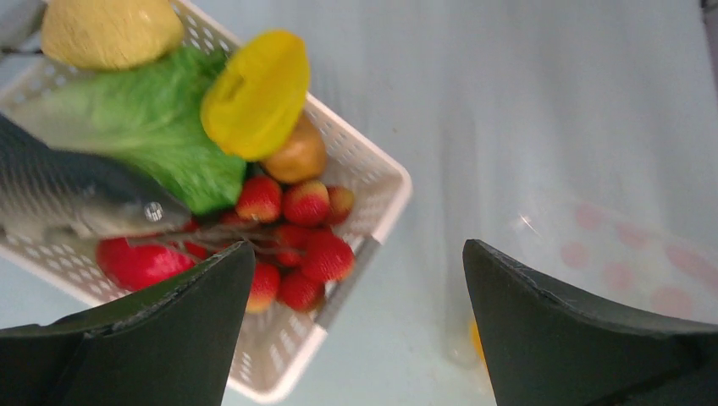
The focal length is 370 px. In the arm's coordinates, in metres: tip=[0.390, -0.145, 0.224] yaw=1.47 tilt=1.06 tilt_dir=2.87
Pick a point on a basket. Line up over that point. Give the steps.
Basket: at (283, 334)
Spot straight below the gripper: (310, 255)
Gap right in the image ≈ -0.013 m
Gap up in the image ≈ -0.066 m
Image right, in the arm's axes = (cos(yaw), sin(yaw)) = (cos(1.47), sin(1.47)) = (0.101, 0.995)
Image up, in the arm's axes = (-sin(yaw), cos(yaw)) = (-0.995, 0.101)
Move = gap right × image right + gap up × image up = -0.013 × (0.101, 0.995) + (-0.066) × (-0.995, 0.101) = (0.064, -0.020) m
Target = tip + move = (0.390, -0.145) + (0.064, -0.020) = (0.454, -0.165) m
Distance to move = √(0.064² + (-0.020)²) = 0.067 m
Lined up to begin with (within 0.02 m)? 0.067 ≥ 0.02, so no
